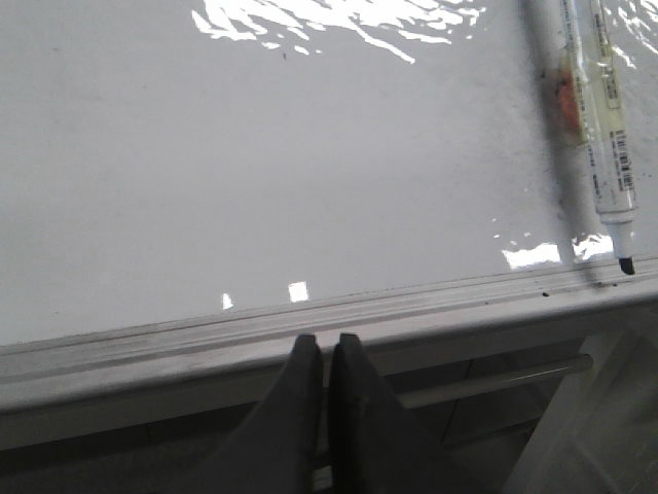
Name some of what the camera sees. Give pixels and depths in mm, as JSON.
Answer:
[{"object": "whiteboard", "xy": [267, 175], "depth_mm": 180}]

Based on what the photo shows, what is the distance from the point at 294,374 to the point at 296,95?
0.120 meters

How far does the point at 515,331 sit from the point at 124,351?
0.464ft

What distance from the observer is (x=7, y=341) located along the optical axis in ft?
0.503

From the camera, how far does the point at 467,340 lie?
19.1 centimetres

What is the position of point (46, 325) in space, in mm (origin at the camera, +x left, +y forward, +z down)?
(87, 157, 30)

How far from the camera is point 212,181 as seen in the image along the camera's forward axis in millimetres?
174

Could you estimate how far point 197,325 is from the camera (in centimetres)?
16.9

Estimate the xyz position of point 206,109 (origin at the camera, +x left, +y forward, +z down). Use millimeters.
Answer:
(43, 176, -40)

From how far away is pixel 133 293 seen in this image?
0.538 ft

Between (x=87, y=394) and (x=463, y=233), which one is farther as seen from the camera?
(x=463, y=233)

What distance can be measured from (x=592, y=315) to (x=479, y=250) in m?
0.055

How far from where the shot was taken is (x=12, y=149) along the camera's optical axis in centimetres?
15.8

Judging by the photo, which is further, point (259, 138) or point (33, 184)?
point (259, 138)

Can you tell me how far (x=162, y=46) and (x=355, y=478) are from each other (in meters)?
0.154

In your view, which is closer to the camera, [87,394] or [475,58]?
[87,394]

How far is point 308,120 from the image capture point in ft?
0.611

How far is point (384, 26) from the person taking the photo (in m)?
0.199
